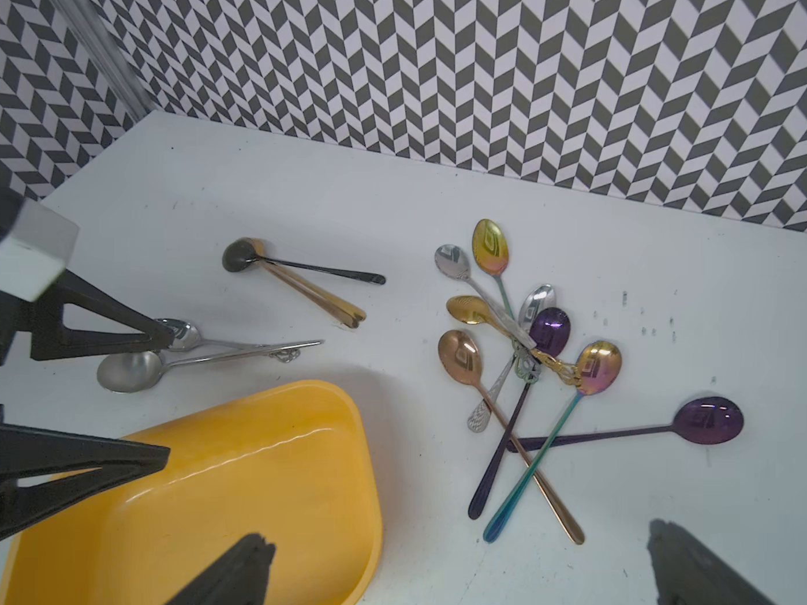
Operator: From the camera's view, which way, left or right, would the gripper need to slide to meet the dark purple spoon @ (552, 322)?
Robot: right
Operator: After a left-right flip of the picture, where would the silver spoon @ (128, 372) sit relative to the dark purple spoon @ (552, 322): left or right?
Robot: right
